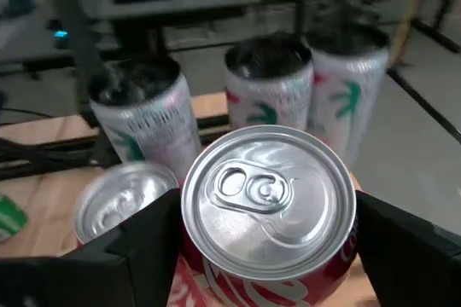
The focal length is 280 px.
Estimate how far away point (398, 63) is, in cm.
234.3
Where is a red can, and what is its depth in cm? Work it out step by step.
Position in the image: (266, 205)
Edge pixels: (182, 215), (357, 215)
Size in pixels = 357 - 182 = 175 px
Physical size ≈ 5.5 cm
Distance = focal length · physical size / size in pixels = 280 · 5.5 / 175 = 8.8 cm
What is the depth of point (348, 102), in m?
0.185
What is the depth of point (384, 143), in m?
1.692
